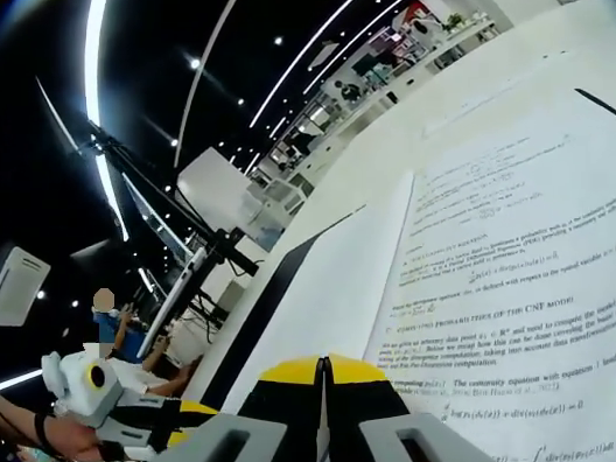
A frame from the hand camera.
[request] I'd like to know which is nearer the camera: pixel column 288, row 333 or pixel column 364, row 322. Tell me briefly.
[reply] Should be pixel column 364, row 322.
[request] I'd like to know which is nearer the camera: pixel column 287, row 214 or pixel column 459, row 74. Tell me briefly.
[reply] Should be pixel column 459, row 74.
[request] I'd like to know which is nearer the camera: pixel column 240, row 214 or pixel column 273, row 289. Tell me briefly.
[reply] Should be pixel column 273, row 289.
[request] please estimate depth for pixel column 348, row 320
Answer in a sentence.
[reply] It's 165 mm away.
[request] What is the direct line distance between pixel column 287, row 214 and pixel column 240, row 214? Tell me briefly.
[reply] Roughly 1236 mm.
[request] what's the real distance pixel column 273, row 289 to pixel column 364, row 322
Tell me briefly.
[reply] Straight line: 262 mm.
